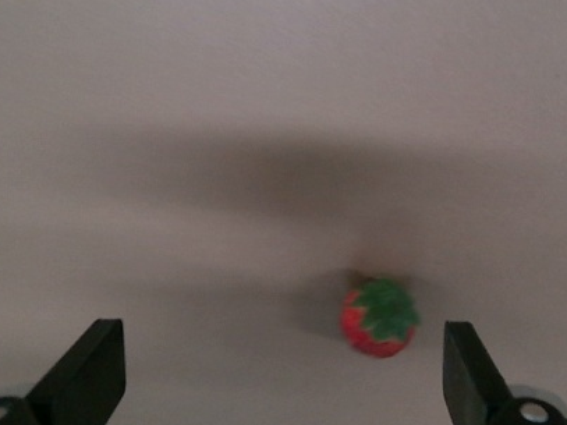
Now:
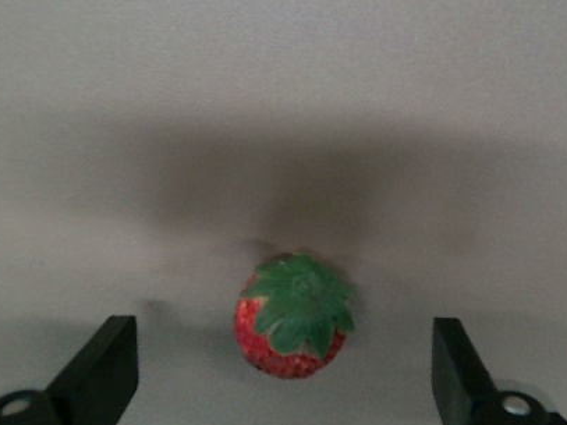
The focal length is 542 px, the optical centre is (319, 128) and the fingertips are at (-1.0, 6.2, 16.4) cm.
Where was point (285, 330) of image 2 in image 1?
[380, 327]
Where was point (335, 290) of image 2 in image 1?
[405, 298]
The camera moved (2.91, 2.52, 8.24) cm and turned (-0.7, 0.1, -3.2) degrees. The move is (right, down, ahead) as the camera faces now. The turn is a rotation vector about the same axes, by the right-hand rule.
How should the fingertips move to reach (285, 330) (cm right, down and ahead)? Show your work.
Same point in image 1: (380, 327)
Lens distortion: small
With the camera's turn undone = (380, 327) rotated by (0.7, -0.1, 3.2) degrees = (368, 323)
Disparity in x = 368 - 285 = 83 px
Pixels from centre = 368 - 319 = 49 px
Depth = (focal length * move right - pixels from centre * move ahead) / disparity = (542 * 2.91 - 49 * 8.24) / 83 = (1577.22 - 403.76) / 83 = 1173.46 / 83 = 14.1 cm
Right of the camera = (x - centre x) * depth / focal length = (285 - 319) * 14.1 / 542 = -0.9 cm
Down from the camera = (y - centre y) * depth / focal length = (330 - 128) * 14.1 / 542 = 5.3 cm
From the fingertips = (right, down, depth) - fingertips = (-0.9, 5.3, 14.1) - (-1.0, 6.2, 16.4) = (0.1, -0.9, -2.3) cm
Would the fingertips close on that exact spot? maybe
